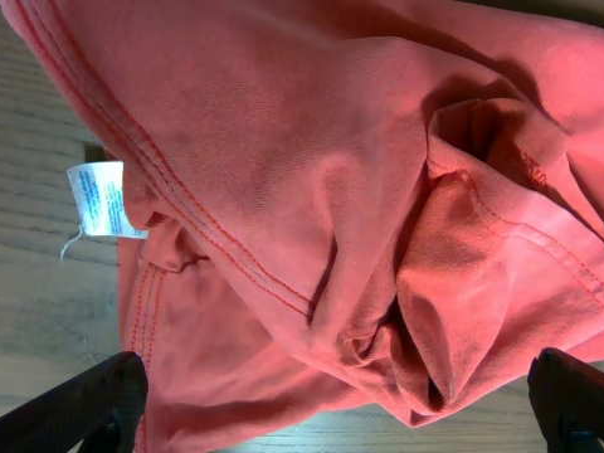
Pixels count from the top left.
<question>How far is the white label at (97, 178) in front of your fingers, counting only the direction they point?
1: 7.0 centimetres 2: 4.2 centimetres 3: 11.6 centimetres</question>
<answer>1</answer>
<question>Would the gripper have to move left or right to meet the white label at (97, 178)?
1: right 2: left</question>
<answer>2</answer>
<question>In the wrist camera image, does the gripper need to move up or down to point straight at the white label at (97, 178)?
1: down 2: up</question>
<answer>2</answer>
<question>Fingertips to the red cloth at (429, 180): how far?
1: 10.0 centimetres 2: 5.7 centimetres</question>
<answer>1</answer>
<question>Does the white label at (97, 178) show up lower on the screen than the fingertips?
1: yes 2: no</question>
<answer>2</answer>
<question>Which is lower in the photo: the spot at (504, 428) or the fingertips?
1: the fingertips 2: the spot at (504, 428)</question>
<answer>2</answer>
